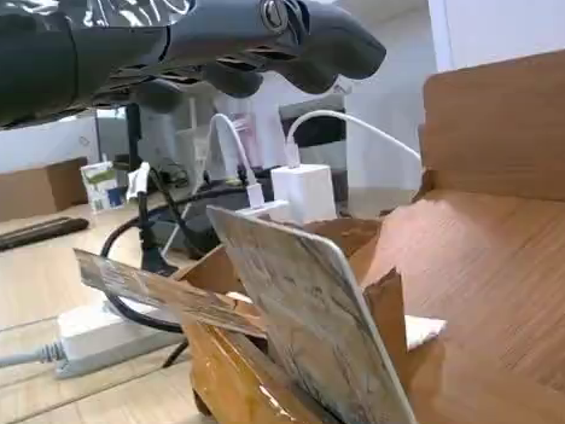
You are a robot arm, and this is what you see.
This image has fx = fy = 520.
Check whether the surface at (350, 138) lies at a greater depth than the surface at (394, 291). Reply YES or NO. -> YES
Can you tell how far the surface at (320, 123) is from the camera? Use centimetres. -> 65.8cm
I'm trying to figure out if the surface at (353, 102) or the surface at (191, 395) is closer to the camera. Which? -> the surface at (191, 395)
Give the depth of the surface at (397, 332) relative to the camera. Use centimetres. -> 15.8cm
distance the surface at (394, 291) and the surface at (353, 102)
Use centimetres. -> 55.8cm
